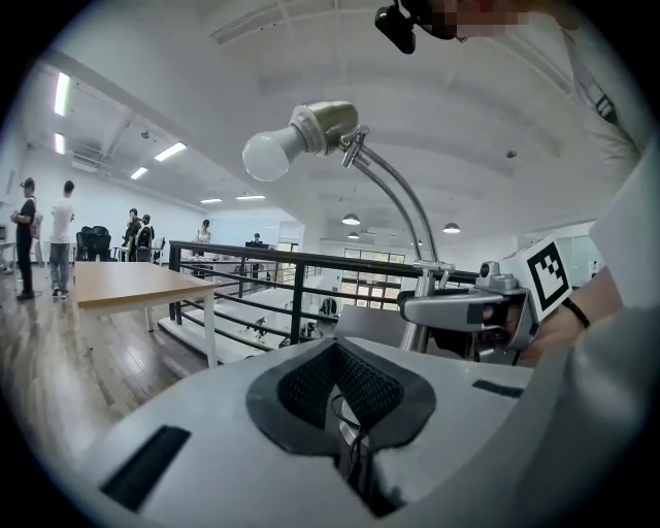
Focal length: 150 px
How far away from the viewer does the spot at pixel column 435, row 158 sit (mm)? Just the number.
2946

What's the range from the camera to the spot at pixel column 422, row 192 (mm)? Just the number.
4571

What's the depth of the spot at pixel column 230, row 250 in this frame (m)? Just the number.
1.115

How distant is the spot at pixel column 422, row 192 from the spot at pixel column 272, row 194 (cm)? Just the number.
467.6

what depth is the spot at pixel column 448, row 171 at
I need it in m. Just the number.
3.246

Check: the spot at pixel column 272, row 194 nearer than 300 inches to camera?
Yep.

